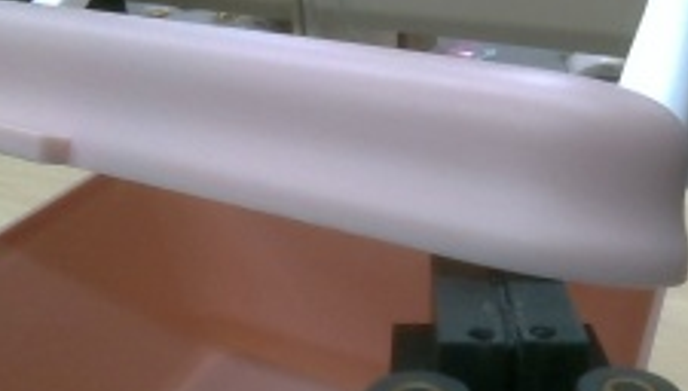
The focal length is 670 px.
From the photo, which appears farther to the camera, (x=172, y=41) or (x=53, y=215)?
(x=53, y=215)

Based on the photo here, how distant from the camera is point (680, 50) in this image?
103 mm

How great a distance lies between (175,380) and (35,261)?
10.9 centimetres

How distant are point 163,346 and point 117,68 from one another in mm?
244

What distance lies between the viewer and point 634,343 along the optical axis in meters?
0.209

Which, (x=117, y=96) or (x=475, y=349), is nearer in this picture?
(x=475, y=349)

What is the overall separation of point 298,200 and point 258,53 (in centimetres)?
2.1

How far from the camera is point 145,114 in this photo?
0.107 meters

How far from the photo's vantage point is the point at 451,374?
76 mm

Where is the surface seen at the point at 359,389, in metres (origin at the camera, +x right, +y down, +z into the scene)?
(0.008, 0.097, 0.325)

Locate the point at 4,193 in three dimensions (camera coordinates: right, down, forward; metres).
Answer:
(-0.251, 0.000, 0.531)

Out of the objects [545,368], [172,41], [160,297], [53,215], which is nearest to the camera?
[545,368]

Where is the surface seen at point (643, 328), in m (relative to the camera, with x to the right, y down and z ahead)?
(0.099, 0.044, 0.207)

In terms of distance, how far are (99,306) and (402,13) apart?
152.3 centimetres

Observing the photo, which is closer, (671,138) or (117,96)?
(671,138)

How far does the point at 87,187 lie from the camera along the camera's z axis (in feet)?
0.891

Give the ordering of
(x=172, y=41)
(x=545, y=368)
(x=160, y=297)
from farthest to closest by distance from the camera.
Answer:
(x=160, y=297), (x=172, y=41), (x=545, y=368)

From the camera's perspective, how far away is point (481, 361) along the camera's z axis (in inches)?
2.96

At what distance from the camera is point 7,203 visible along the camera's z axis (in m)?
0.519

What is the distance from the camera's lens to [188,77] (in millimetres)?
100

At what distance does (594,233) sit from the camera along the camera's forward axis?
81mm
